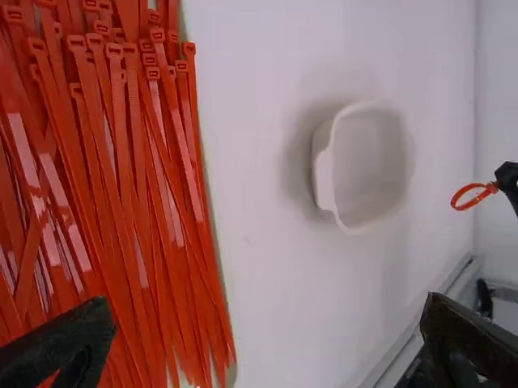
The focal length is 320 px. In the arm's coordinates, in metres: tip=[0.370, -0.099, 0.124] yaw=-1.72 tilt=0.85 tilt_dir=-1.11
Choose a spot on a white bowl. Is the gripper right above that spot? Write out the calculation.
White bowl: pixel (362, 147)
Spot straight below the gripper: (113, 250)
Gap right in the image ~ 0.319 m
Gap up in the image ~ 0.098 m
Image right, in the arm's axes = (cos(yaw), sin(yaw)) = (cos(-1.72), sin(-1.72)) = (-0.149, -0.989)
Image up, in the arm's axes = (-sin(yaw), cos(yaw)) = (0.989, -0.149)
Move = gap right * image right + gap up * image up = 0.319 * (-0.149, -0.989) + 0.098 * (0.989, -0.149) = (0.049, -0.330) m
Goal = tip + move = (0.370, -0.099) + (0.049, -0.330) = (0.419, -0.429) m
Length of the move = sqrt(0.049**2 + (-0.330)**2) = 0.334 m
Lined up (within 0.02 m)? 0.334 >= 0.02, so no
